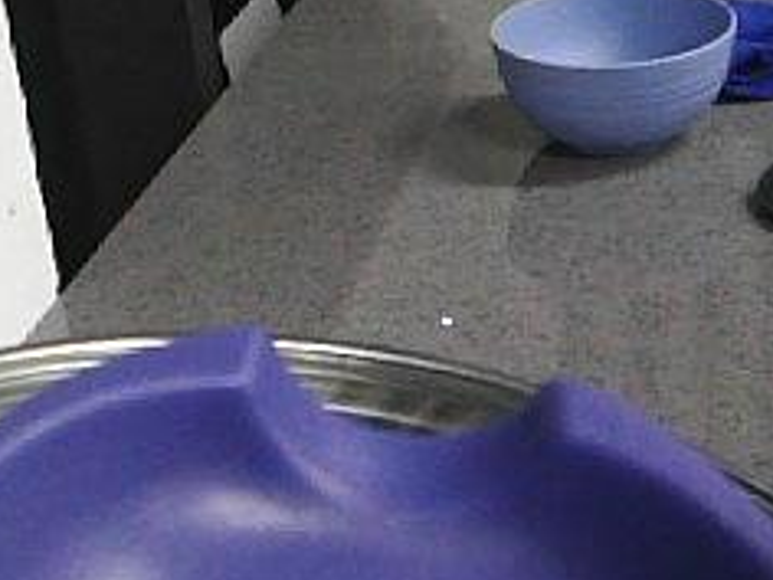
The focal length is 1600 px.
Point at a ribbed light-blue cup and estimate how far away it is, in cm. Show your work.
Location: (650, 80)
Endpoints: (499, 68), (725, 68)
Size in the image = 725 - 499 = 226 px
True size ≈ 12.8 cm
Depth = focal length * true size / size in the image = 1600 * 12.8 / 226 = 90.6 cm
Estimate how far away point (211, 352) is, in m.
0.100
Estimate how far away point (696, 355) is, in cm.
73.7
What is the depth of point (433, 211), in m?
0.905
